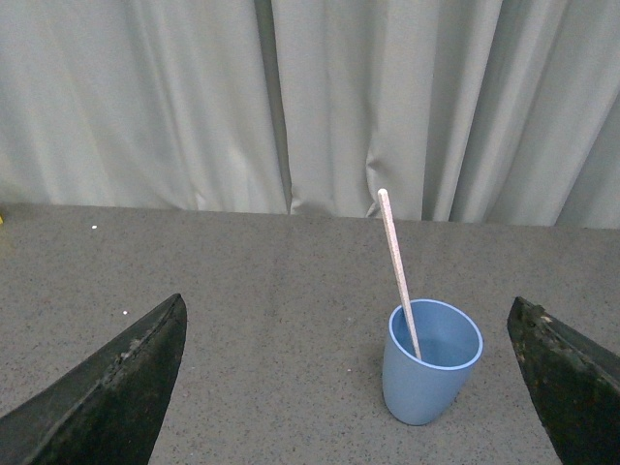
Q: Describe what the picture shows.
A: A blue cup with a thin pale pink stick in it stands on a speckled grey surface in front of a light grey curtain, with two dark gripper fingers at the lower edges.
Q: distance from camera to the tabletop at (241, 271) (cm)?
A: 55.5
Q: Has the blue cup at (424, 382) got more than 20 cm of space between it and the camera? Write 1 for yes and 0 for no.
A: 1
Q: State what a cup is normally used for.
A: It is normally used for holding drinks.
Q: Next, the distance between the tabletop at (241, 271) and the spot at (397, 267). [cm]
A: 29.4
Q: What's the depth to the spot at (397, 267) (cm)?
A: 31.5
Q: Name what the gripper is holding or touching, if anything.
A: Nothing
